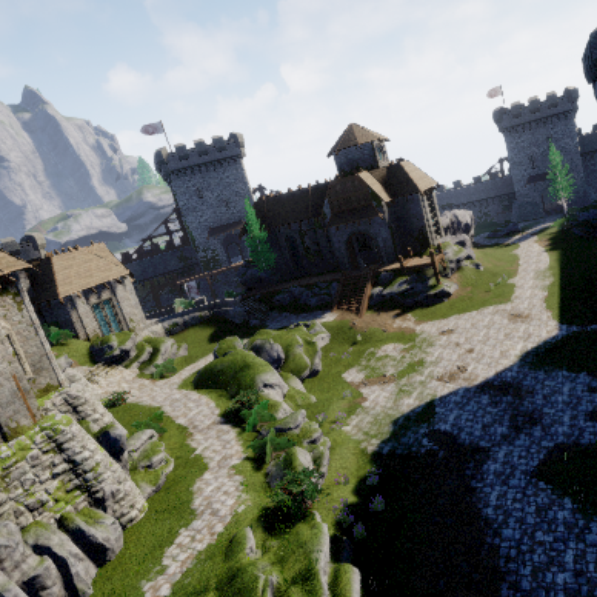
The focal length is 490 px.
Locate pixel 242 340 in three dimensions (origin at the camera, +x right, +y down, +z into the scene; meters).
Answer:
(-4.09, 3.28, 40.14)

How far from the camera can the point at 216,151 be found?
69.8m

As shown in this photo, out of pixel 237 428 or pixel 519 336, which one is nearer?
pixel 237 428

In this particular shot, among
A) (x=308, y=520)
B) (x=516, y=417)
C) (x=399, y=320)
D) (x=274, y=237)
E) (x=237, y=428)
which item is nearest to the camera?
(x=308, y=520)

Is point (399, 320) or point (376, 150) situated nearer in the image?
point (399, 320)

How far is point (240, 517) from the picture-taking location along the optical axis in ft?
64.5

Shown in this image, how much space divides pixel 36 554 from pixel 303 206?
134 ft

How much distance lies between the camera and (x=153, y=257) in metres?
71.7

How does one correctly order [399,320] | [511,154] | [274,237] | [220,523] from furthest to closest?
1. [511,154]
2. [274,237]
3. [399,320]
4. [220,523]

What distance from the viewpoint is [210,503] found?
20873 mm

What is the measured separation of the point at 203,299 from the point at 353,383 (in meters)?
31.7

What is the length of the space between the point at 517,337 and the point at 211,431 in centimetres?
2003

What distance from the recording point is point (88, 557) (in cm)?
1919

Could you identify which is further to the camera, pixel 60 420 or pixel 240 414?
pixel 240 414

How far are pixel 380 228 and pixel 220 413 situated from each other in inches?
990

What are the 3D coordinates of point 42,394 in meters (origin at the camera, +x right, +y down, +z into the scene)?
(-11.03, 4.20, 24.02)

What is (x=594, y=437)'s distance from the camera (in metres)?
19.9

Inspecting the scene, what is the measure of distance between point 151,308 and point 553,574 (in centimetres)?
6491

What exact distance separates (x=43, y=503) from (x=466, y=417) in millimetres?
18208

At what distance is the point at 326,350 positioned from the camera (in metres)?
39.1

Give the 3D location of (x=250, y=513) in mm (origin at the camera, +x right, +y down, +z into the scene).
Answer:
(-1697, 8281, 19843)

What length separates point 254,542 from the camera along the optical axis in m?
17.6

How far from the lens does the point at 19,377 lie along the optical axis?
20.2m
